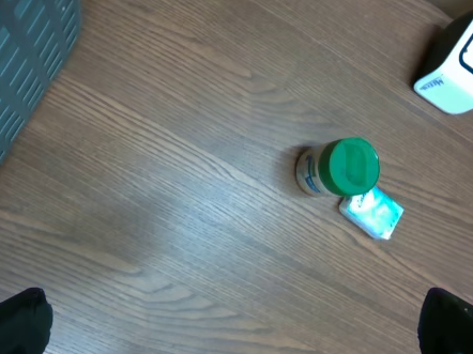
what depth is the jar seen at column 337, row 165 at About 37.9 centimetres from the camera.
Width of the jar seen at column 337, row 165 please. I'd say 6.0 centimetres.
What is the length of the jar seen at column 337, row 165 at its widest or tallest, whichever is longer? My estimate is 9.7 centimetres.
